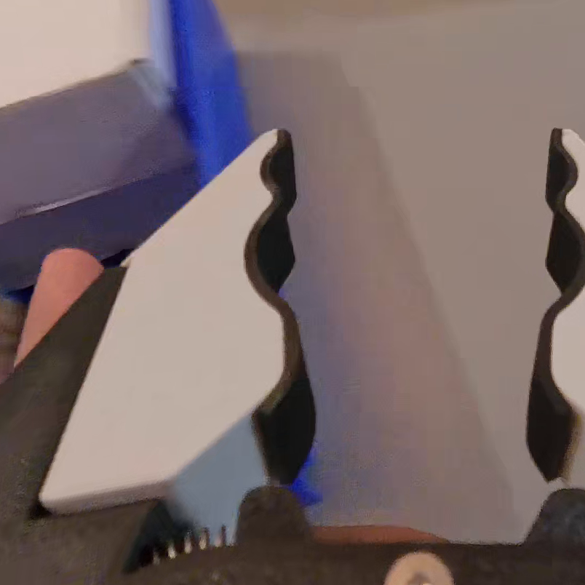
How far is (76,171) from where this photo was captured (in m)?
0.257

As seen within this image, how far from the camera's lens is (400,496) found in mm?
237

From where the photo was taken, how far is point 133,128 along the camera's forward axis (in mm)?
241

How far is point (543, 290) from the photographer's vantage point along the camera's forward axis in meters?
0.246

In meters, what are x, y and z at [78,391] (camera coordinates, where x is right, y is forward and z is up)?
(-0.024, 0.083, -0.011)

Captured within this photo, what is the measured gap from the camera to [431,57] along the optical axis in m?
0.322

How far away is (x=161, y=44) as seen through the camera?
23.6 centimetres

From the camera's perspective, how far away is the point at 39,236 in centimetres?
29.5

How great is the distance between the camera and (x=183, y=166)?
0.262 metres

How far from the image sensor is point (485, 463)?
23.0cm
